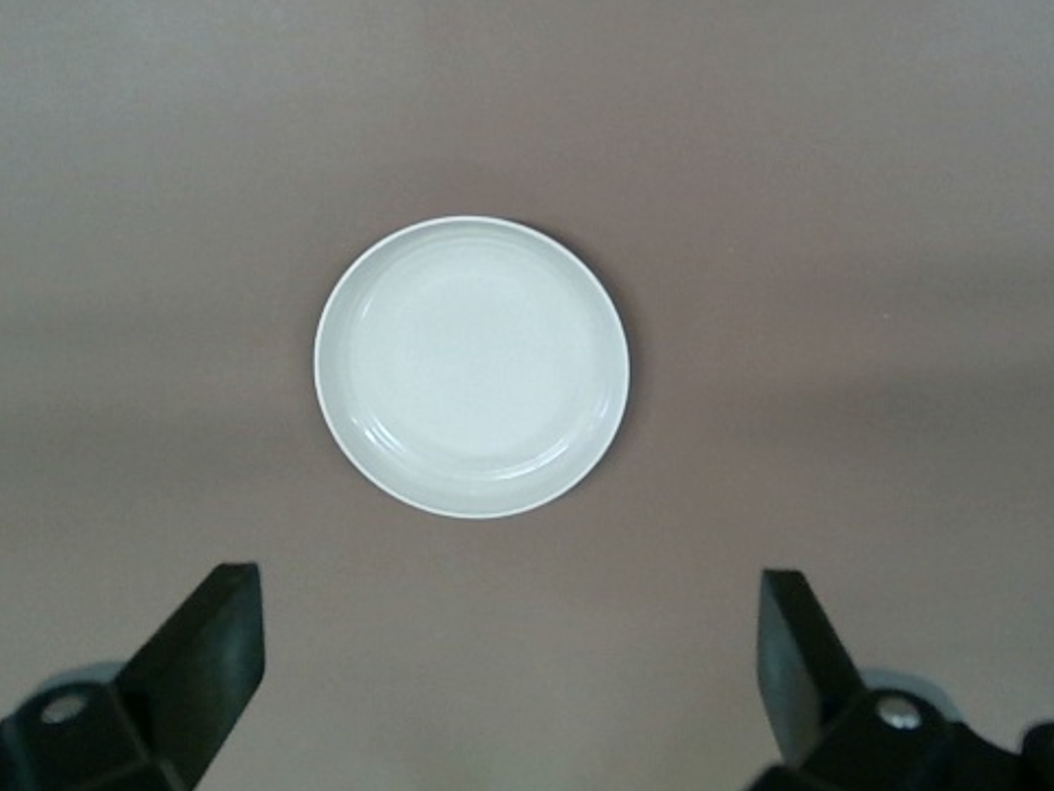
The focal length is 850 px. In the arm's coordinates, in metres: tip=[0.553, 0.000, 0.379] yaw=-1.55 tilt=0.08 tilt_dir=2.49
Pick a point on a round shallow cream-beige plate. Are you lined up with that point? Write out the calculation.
Round shallow cream-beige plate: at (471, 368)
Spot straight below the gripper: (579, 272)
Offset right in the image ≈ -0.072 m
Offset up in the image ≈ -0.065 m
Image right, in the arm's axes = (cos(yaw), sin(yaw)) = (cos(-1.55), sin(-1.55)) = (0.021, -1.000)
Image up, in the arm's axes = (-sin(yaw), cos(yaw)) = (1.000, 0.021)
Move = offset right × image right + offset up × image up = -0.072 × (0.021, -1.000) + (-0.065) × (1.000, 0.021) = (-0.067, 0.071) m
Goal = tip + move = (0.553, 0.000) + (-0.067, 0.071) = (0.486, 0.071) m
Length of the move = √((-0.067)² + 0.071²) = 0.098 m
Lined up (within 0.02 m)? 0.098 ≥ 0.02, so no
